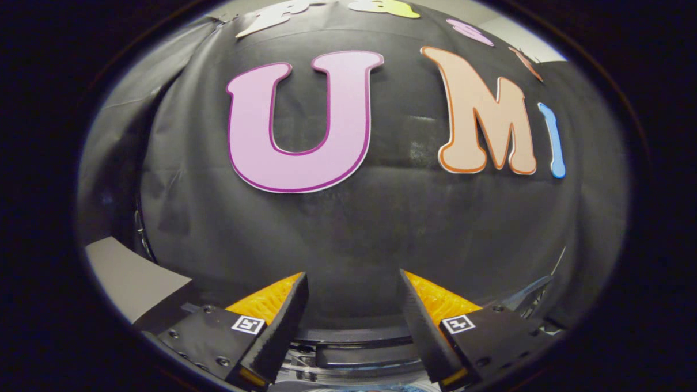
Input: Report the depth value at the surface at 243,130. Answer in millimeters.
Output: 303 mm
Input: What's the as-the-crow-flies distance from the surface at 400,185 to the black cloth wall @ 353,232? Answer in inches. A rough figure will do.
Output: 5 in
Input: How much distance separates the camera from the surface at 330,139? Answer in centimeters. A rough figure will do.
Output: 29 cm
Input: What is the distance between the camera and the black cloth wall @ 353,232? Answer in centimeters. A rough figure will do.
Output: 32 cm
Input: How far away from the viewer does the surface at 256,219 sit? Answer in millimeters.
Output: 331 mm
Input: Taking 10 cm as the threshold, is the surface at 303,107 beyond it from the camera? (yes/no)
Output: yes
